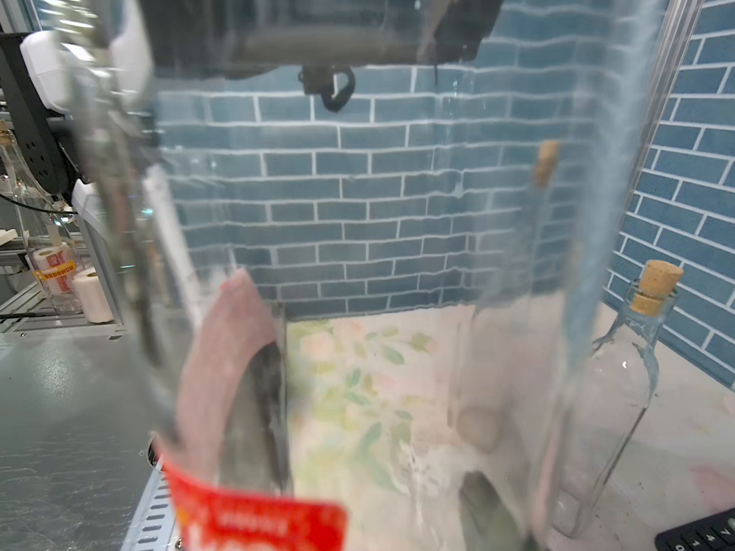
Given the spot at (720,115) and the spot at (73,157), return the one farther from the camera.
spot at (720,115)
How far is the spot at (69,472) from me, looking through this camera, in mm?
385
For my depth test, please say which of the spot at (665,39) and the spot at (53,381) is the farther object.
spot at (665,39)
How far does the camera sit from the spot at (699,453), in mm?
456
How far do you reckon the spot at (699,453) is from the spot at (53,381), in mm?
941
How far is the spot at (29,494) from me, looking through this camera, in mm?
361
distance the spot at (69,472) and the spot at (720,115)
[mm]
1071
